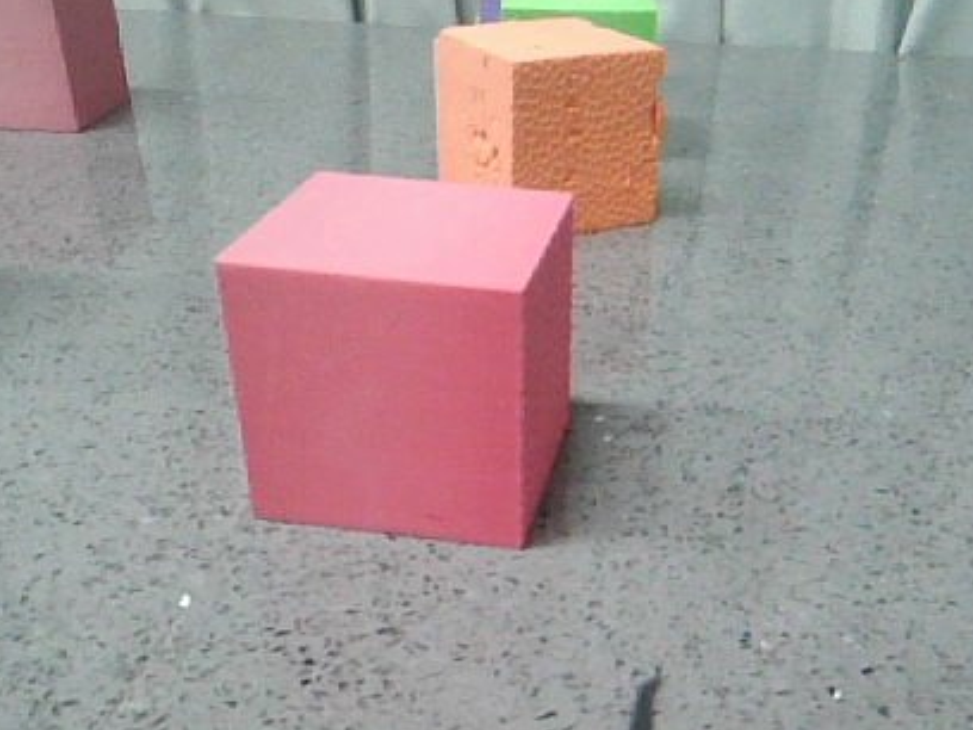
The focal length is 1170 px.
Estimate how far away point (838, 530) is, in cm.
26.6
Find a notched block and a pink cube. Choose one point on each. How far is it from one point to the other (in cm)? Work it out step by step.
Notched block: at (547, 99), depth ≈ 39.2 cm
Pink cube: at (397, 311), depth ≈ 23.0 cm
Difference across the image ≈ 10.4 cm
Depth difference = 39.2 − 23.0 = 16.2 cm
Total distance = √(difference across the image² + depth difference²) = √(10.4² + 16.2²) = 19.3 cm
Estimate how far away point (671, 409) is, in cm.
31.3
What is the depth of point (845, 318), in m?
0.367
